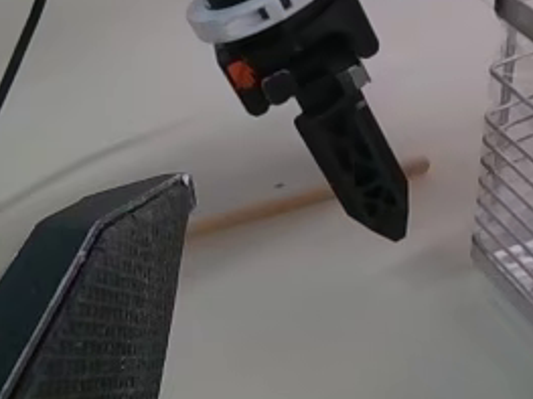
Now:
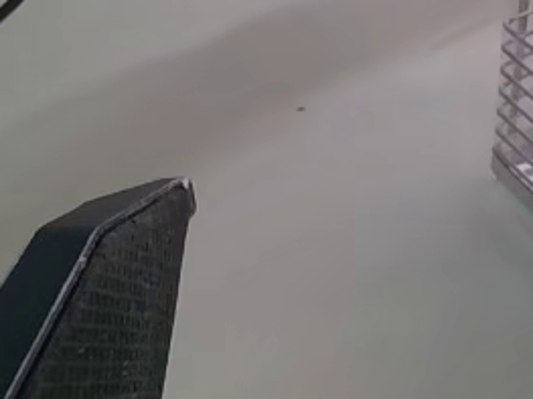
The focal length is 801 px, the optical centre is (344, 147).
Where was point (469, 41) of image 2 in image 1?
[450, 119]
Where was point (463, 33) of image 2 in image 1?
[444, 111]
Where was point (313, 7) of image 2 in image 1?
hidden
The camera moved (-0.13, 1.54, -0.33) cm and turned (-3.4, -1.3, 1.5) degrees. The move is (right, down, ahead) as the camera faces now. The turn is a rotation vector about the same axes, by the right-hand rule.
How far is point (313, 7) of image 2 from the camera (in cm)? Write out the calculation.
Same point in image 1: hidden, so can't triangulate
Depth by eye ≈ 45.5 cm
